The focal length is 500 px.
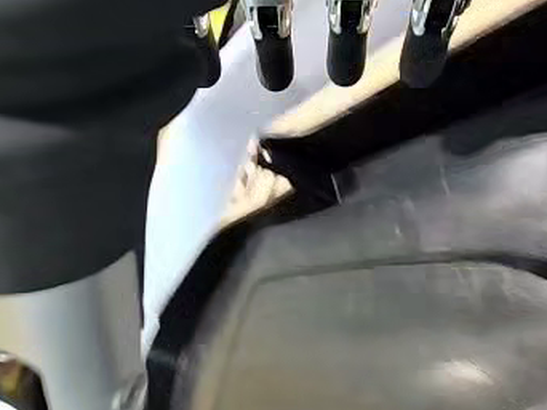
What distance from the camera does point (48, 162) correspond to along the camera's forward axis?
0.203ft

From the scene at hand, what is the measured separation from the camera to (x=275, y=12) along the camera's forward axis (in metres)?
0.152

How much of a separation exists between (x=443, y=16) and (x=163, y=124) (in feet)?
0.343

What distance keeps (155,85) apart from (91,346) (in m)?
0.048

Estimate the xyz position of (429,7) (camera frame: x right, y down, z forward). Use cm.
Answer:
(4.5, -5.7, 13.8)

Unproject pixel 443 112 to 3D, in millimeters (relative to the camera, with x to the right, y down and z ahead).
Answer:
(93, -50, 263)

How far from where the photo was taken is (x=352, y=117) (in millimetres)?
289

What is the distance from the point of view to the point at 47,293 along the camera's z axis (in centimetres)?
7.8

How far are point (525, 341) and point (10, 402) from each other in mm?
181

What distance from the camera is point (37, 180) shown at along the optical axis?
0.063 metres

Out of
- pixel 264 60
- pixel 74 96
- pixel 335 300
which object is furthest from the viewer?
pixel 335 300

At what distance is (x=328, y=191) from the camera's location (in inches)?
12.75

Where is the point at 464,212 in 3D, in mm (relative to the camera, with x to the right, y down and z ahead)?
(95, 4, 243)

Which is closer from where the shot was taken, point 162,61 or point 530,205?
point 162,61

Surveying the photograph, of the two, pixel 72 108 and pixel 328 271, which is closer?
pixel 72 108

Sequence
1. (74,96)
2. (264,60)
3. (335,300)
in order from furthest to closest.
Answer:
(335,300) → (264,60) → (74,96)

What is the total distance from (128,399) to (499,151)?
8.09 inches

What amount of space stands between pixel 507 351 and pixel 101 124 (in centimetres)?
19.5

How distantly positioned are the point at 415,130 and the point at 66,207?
243 millimetres

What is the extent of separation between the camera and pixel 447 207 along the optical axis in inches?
9.94

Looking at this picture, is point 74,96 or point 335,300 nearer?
point 74,96

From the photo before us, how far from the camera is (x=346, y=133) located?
0.301 metres

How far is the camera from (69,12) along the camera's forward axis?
51 mm
